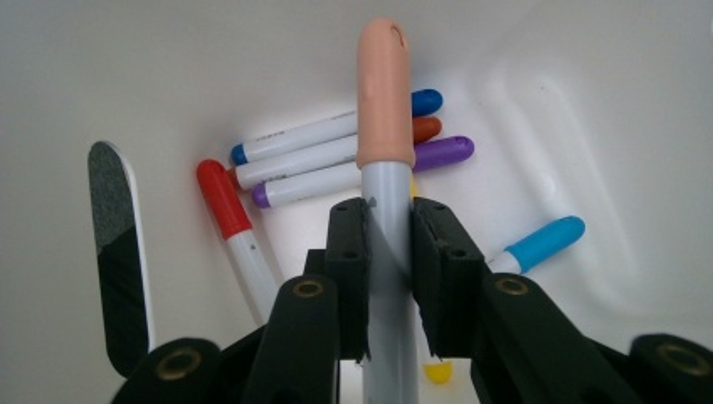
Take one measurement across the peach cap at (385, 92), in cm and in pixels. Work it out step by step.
Physical size ≈ 1.5 cm
Edges: (359, 92), (409, 92)
Size in the image = 409 − 359 = 50 px
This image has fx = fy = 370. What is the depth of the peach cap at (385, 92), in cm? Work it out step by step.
Depth = focal length × physical size ÷ size in the image = 370 × 1.5 ÷ 50 = 11.1 cm
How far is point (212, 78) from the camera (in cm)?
17.7
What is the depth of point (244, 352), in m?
0.066
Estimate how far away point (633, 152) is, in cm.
19.6
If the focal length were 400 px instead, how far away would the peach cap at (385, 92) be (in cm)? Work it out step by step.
Depth = focal length × physical size ÷ size in the image = 400 × 1.5 ÷ 50 = 12.0 cm
